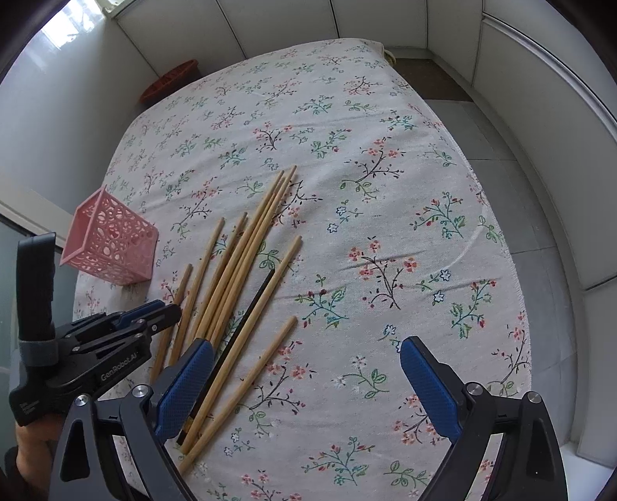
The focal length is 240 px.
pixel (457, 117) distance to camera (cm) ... 61.6
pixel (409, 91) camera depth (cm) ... 27.9
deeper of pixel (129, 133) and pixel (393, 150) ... pixel (129, 133)
